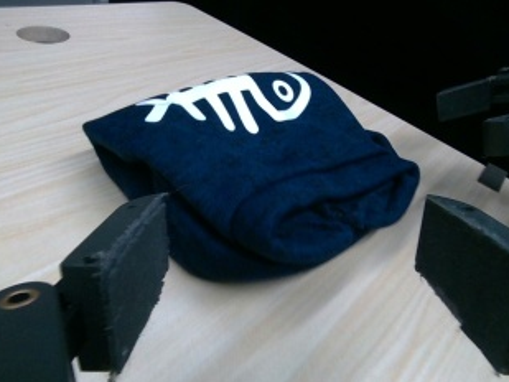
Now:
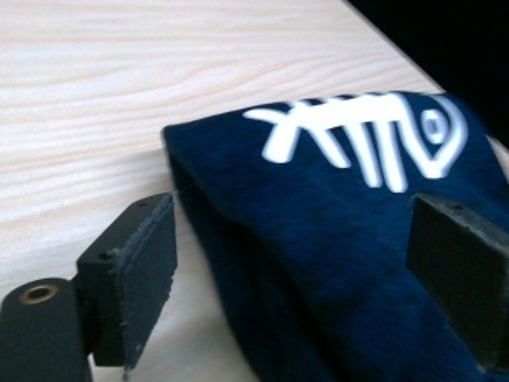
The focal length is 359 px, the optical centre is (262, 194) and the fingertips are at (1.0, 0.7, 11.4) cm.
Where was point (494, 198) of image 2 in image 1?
[343, 129]
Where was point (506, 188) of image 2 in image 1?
[355, 122]
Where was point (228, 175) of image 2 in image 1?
[125, 136]
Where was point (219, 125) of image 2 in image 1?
[120, 113]
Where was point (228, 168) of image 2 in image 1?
[125, 133]
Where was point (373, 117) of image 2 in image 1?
[227, 90]
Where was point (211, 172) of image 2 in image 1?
[115, 138]
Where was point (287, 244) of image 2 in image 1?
[172, 168]
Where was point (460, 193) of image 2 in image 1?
[310, 129]
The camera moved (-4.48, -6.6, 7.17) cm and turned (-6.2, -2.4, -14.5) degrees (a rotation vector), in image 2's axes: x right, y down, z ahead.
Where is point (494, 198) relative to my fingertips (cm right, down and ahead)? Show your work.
In image 1: (343, 129)
Lens distortion: small
Corrected for the turn = (343, 129) rotated by (6.2, 2.4, 14.5) degrees = (380, 113)
Disparity in x = 380 - 494 = -114 px
Pixels from centre = 380 - 262 = 118 px
Depth = (focal length * move right - pixels from centre * move ahead) / disparity = (359 * (-4.48) - 118 * 7.17) / (-114) = (-1608.32 - 846.06) / (-114) = -2454.38 / (-114) = 21.5 cm
Right of the camera ~ 14.1 cm
Down from the camera ~ 0.2 cm
From the fingertips = (right, down, depth) - fingertips = (14.1, 0.2, 21.5) - (1.0, 0.7, 11.4) = (13.1, -0.5, 10.1) cm
Would the fingertips close on that exact spot? no
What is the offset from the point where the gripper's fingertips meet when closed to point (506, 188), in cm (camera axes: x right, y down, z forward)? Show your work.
In image 1: (355, 122)
Lens distortion: small
Corrected for the turn = (355, 122) rotated by (6.2, 2.4, 14.5) degrees = (394, 109)
Disparity in x = 394 - 506 = -112 px
Pixels from centre = 394 - 262 = 132 px
Depth = (focal length * move right - pixels from centre * move ahead) / disparity = (359 * (-4.48) - 132 * 7.17) / (-112) = (-1608.32 - 946.44) / (-112) = -2554.76 / (-112) = 22.8 cm
Right of the camera ~ 15.7 cm
Down from the camera ~ -0.4 cm
From the fingertips = (right, down, depth) - fingertips = (15.7, -0.4, 22.8) - (1.0, 0.7, 11.4) = (14.7, -1.1, 11.4) cm
Would the fingertips close on that exact spot? no
